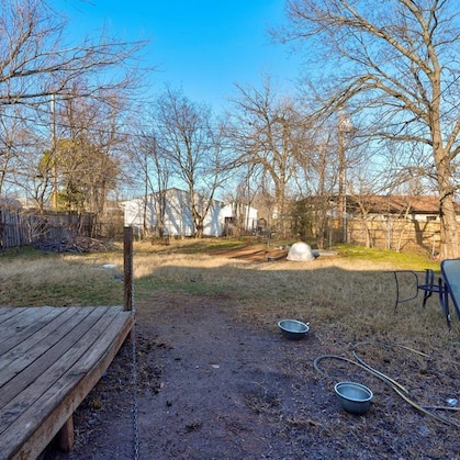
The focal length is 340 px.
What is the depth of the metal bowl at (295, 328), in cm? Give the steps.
Edge pixels: (277, 325), (309, 331)
Actual size ≈ 35.6 cm
Apparent size = √((309 - 277)² + (331 - 325)²) = 33 px
Depth = focal length · actual size / apparent size = 340 · 35.6 / 33 = 366.8 cm
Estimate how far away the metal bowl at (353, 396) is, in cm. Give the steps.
Edge pixels: (336, 395), (373, 395)
Actual size ≈ 25.9 cm
Apparent size = 373 - 336 = 37 px
Depth = focal length · actual size / apparent size = 340 · 25.9 / 37 = 238.0 cm
